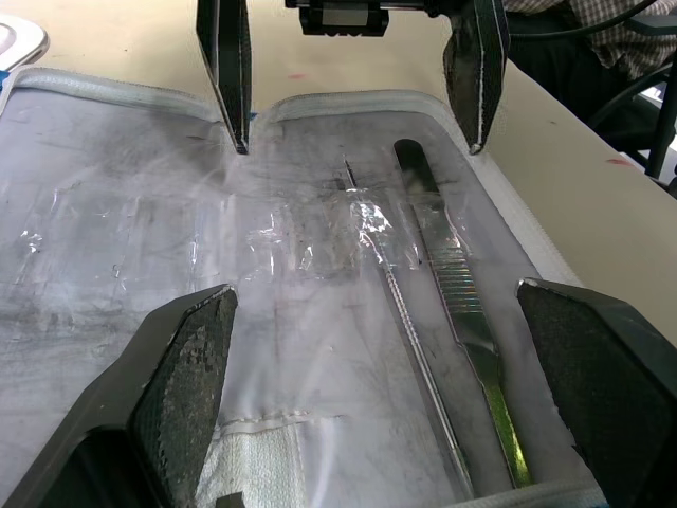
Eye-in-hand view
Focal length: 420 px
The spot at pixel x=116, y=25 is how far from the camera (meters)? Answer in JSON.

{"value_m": 0.263}

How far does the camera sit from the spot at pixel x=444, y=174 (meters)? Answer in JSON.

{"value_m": 0.150}

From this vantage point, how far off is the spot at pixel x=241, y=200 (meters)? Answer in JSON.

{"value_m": 0.137}

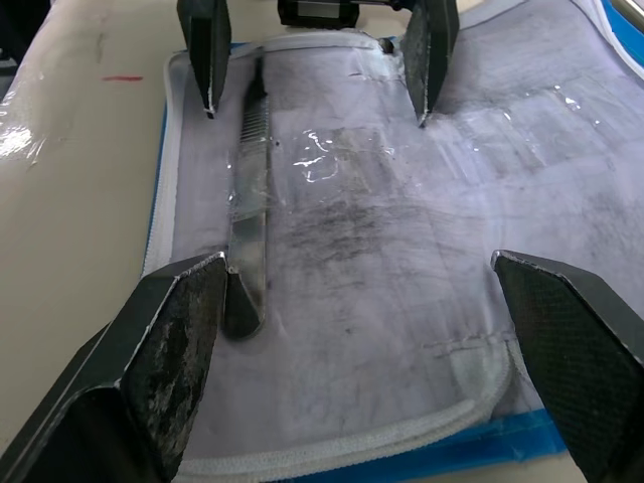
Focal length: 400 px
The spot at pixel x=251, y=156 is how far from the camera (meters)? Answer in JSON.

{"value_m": 0.139}

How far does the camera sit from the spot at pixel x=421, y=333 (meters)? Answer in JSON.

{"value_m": 0.100}

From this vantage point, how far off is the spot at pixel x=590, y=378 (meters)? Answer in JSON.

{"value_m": 0.065}

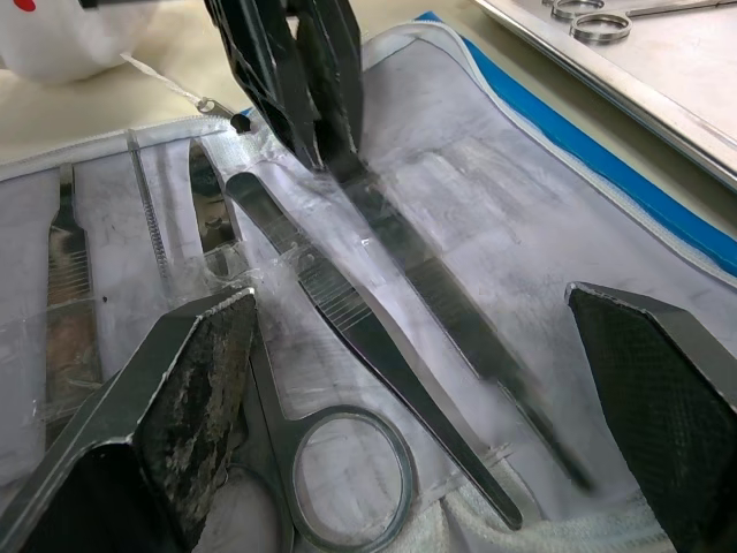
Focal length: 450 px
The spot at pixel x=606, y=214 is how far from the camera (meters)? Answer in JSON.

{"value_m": 0.119}

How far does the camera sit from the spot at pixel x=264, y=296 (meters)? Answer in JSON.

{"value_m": 0.117}

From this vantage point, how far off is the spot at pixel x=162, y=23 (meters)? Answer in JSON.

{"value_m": 0.225}

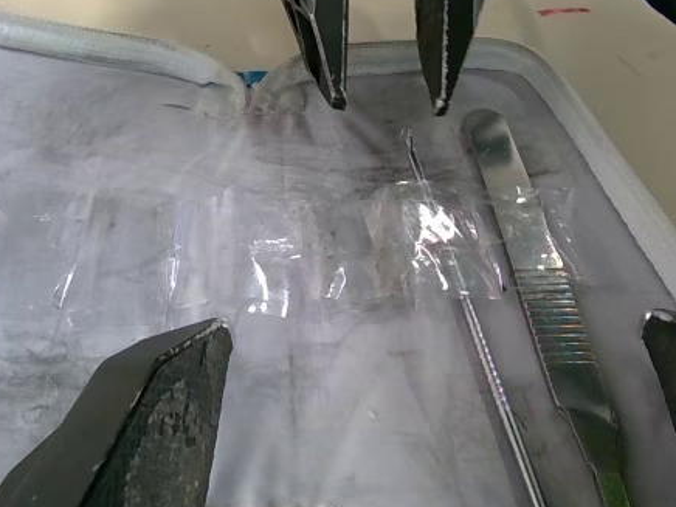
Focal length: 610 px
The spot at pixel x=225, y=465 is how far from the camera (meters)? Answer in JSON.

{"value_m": 0.092}

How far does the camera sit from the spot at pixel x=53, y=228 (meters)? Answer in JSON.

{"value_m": 0.132}

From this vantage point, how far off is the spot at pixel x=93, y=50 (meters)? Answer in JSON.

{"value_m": 0.173}

